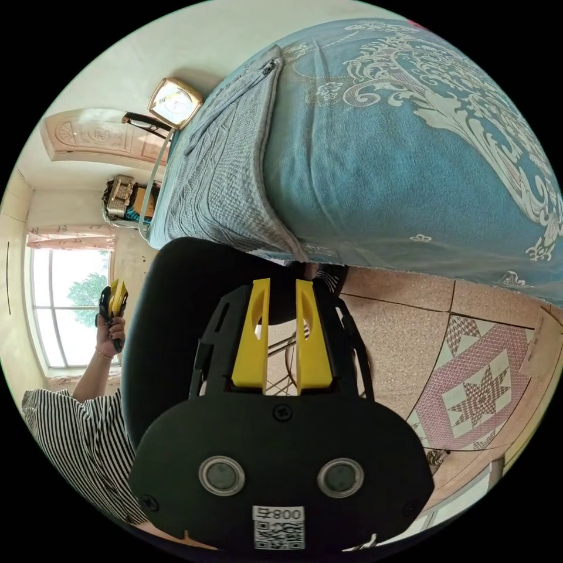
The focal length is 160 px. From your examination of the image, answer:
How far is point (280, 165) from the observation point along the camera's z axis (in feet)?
0.459

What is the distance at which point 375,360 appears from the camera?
1.793 ft

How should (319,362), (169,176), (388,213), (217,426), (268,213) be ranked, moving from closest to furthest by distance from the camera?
(217,426), (319,362), (388,213), (268,213), (169,176)

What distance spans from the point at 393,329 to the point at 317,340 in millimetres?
601

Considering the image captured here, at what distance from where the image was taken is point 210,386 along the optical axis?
55 mm

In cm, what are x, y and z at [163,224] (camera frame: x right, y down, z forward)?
(-44.3, -22.3, 48.2)

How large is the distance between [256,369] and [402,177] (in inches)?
5.65

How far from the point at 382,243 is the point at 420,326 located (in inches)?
19.99

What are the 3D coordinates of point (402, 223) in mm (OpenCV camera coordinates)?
(103, -53, 115)

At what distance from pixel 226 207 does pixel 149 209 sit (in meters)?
2.580

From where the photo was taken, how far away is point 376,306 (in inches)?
21.93

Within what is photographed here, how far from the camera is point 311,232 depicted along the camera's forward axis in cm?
19.7

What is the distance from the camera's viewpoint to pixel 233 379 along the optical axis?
59 millimetres

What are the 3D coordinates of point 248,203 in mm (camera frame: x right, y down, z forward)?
(-44, -100, 184)

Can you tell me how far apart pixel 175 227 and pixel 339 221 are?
1.389ft

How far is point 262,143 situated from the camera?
14.8 centimetres

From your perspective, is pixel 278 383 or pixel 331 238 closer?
pixel 331 238

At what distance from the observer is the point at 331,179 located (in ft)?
0.380

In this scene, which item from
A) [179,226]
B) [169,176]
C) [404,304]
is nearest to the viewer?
[179,226]

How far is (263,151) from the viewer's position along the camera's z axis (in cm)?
15.1

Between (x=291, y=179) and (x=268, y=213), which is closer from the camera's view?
(x=291, y=179)

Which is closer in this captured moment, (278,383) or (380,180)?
(380,180)

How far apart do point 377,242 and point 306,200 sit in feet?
0.314
